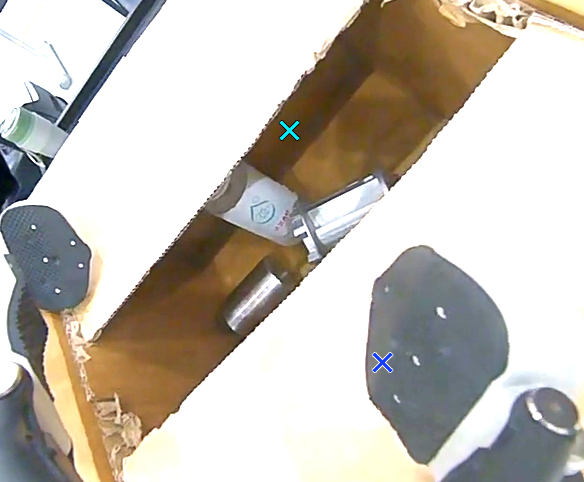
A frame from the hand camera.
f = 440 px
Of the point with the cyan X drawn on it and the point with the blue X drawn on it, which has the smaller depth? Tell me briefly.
The point with the blue X drawn on it is closest.
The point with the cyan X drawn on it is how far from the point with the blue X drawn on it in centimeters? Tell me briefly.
About 26.0 centimeters apart.
